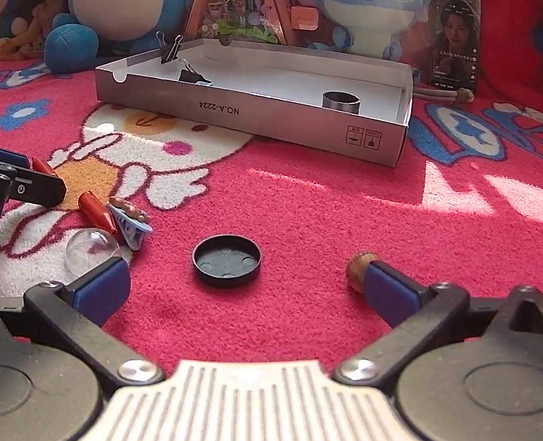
the surface at (416, 164) vs the surface at (427, 55) nearer camera	The surface at (416, 164).
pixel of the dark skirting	Dark skirting not found.
black round lid (x, y)	(226, 259)
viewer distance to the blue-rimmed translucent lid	Blue-rimmed translucent lid not found.
